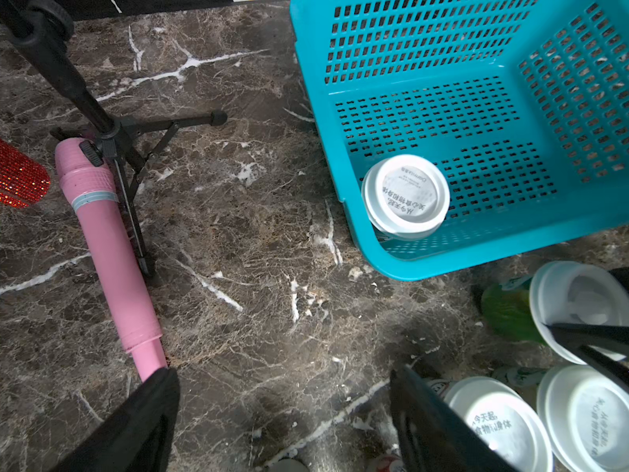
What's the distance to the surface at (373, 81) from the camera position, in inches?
Looks like 13.5 inches.
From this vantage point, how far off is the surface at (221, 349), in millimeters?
I'd say 248 millimeters.
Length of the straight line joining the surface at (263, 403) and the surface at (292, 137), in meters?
Close to 0.268 meters.
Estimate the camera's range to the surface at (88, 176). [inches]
Roughly 8.7 inches from the viewpoint.
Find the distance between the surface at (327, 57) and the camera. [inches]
It's about 11.6 inches away.
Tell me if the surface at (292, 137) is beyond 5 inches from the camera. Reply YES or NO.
YES
